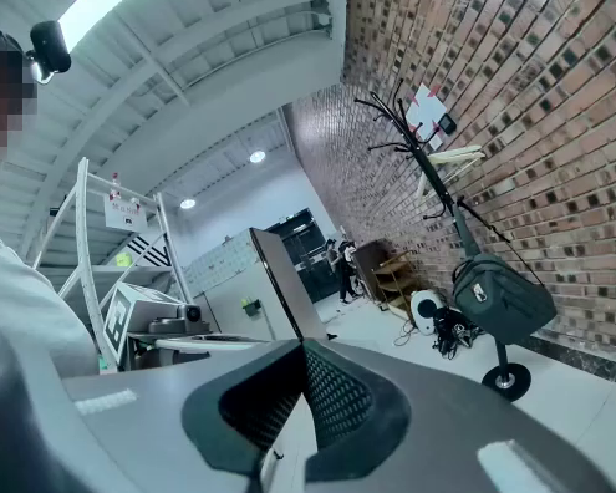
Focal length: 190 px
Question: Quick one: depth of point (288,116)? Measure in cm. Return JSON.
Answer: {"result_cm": 456.8}

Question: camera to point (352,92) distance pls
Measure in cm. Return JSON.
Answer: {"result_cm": 142.1}

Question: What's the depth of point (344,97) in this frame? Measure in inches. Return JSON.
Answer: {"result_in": 63.5}

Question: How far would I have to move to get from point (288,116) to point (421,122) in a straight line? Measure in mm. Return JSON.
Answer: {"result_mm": 4854}

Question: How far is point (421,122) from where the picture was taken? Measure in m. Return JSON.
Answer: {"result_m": 0.845}

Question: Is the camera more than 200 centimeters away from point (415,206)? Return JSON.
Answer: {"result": false}

